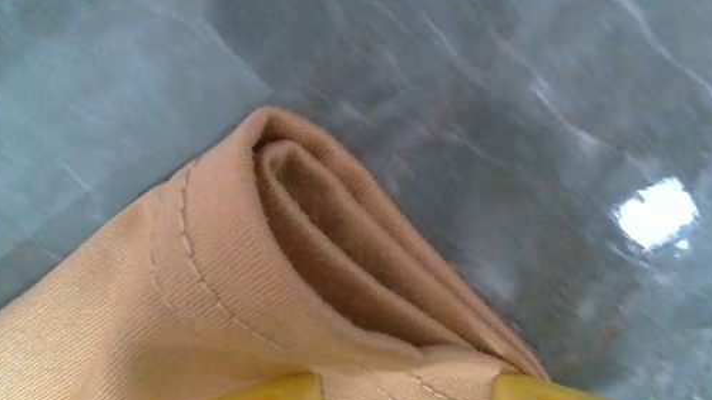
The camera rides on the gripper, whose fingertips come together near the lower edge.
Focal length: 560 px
- How far must the end effector travel sideways and vertically to aim directly at the orange cloth seen at (268, 262) in mm? A rough figure will do.
- 19 mm left, 30 mm up
